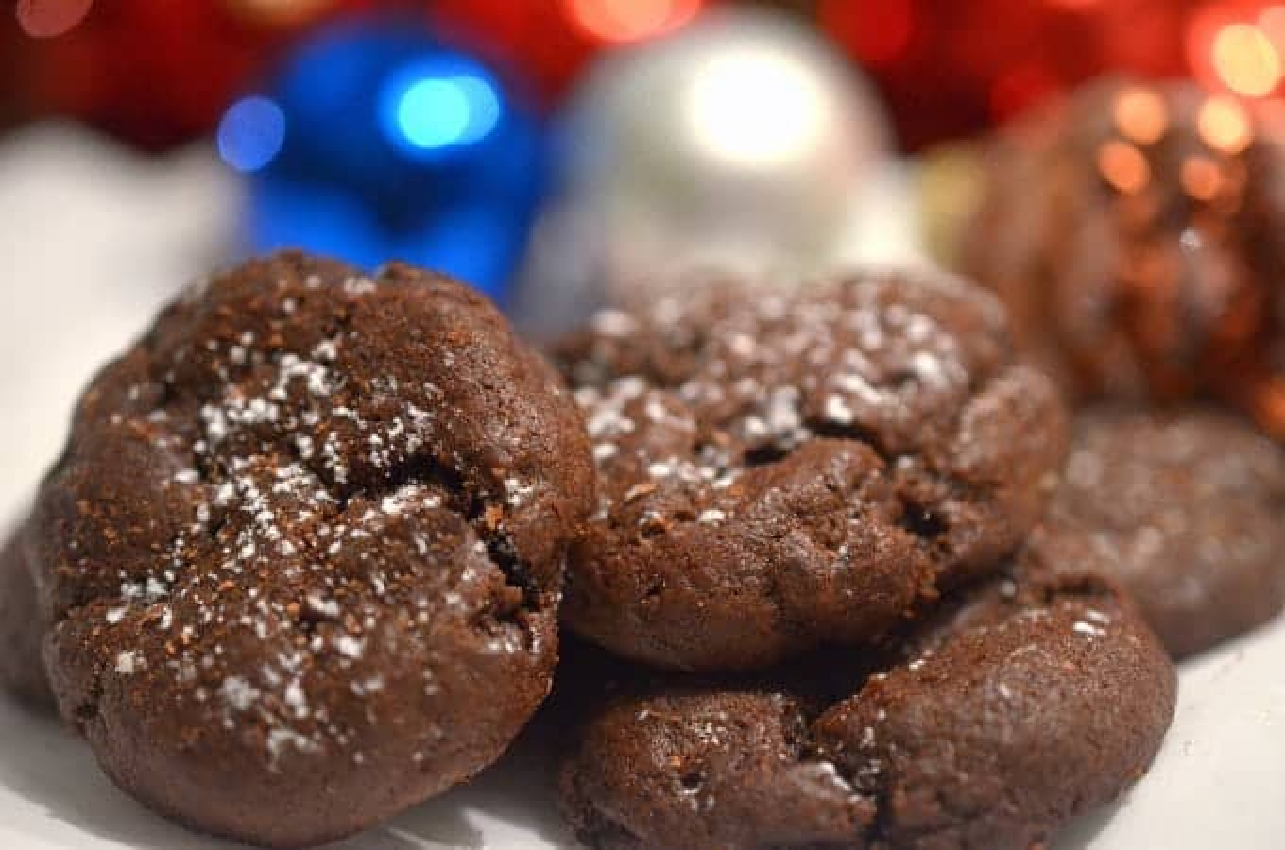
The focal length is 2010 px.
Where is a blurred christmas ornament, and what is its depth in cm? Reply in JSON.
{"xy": [703, 161], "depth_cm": 30.9}
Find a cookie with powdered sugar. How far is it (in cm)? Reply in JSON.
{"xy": [800, 461], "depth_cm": 22.0}
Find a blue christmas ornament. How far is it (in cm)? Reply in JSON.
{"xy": [390, 153], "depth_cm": 31.0}
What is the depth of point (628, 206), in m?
0.313
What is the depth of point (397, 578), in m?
0.206
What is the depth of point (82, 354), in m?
0.295
